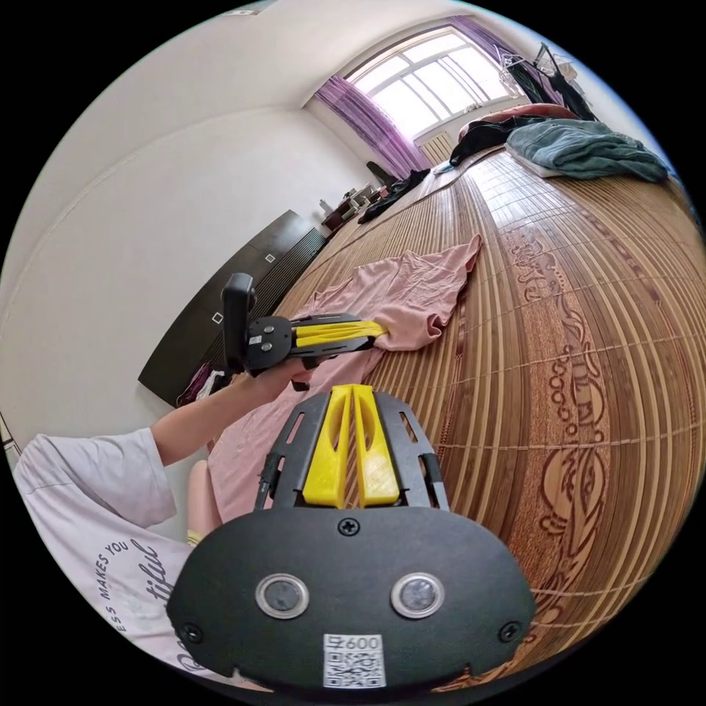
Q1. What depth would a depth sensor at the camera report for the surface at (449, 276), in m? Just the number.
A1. 0.27

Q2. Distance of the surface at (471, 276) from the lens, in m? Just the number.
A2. 0.23

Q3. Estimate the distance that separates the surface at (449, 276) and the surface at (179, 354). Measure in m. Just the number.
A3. 1.77

